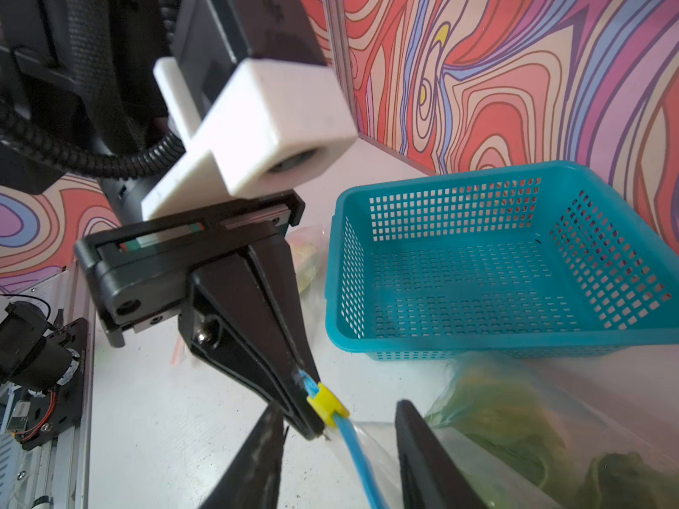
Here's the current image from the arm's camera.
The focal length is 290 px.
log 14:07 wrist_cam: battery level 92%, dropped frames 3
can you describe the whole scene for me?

a robot arm with a black and white gripper reaches over a white table, close to a clear bag with a blue and yellow strip at its edge. an empty teal basket sits behind, and something green is in the bag. the walls around the table have a swirly pattern in red, pink, purple and blue.

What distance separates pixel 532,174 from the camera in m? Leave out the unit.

0.419

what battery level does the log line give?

the log gives a battery level of 92%.

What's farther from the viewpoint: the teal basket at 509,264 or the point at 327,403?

teal basket

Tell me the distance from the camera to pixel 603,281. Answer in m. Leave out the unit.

0.356

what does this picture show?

a black and white robot gripper is next to a clear plastic bag with something green inside, with an empty teal basket behind it on a white table.

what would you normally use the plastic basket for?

holding or carrying things

